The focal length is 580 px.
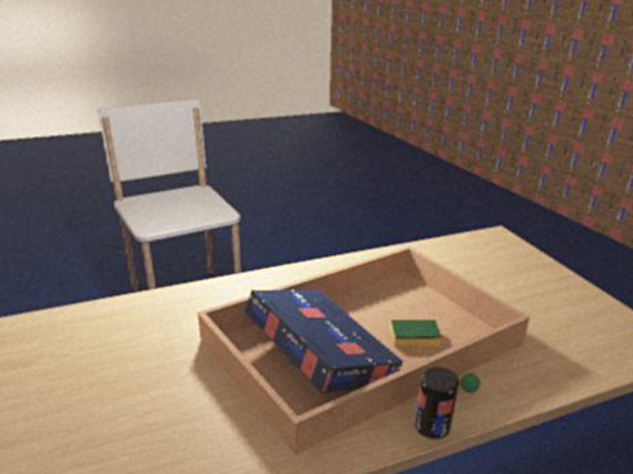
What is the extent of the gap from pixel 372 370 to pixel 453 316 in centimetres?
36.7

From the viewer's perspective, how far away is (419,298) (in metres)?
1.443

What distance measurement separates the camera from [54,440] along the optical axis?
1008 mm

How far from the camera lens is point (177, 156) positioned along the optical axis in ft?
8.808

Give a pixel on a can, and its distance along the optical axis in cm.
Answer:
(436,402), 97.2 cm

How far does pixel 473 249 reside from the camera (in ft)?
5.567

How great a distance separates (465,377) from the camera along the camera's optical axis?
1.118 m

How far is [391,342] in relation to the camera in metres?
1.276

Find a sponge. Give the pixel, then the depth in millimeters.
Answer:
(416, 333), 1257 millimeters

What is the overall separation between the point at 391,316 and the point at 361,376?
12.51 inches

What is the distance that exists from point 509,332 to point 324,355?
0.433 metres

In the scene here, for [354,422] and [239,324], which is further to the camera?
[239,324]

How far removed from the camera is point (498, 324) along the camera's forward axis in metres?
1.314

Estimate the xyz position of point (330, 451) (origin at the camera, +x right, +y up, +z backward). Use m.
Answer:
(0.025, -0.378, -0.987)

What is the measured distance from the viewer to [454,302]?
1424 mm

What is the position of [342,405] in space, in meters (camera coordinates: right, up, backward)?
(0.047, -0.297, -0.998)

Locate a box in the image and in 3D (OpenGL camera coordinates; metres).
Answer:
[321, 339], at (0.012, -0.201, -1.115)

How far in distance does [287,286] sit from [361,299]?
20.2cm
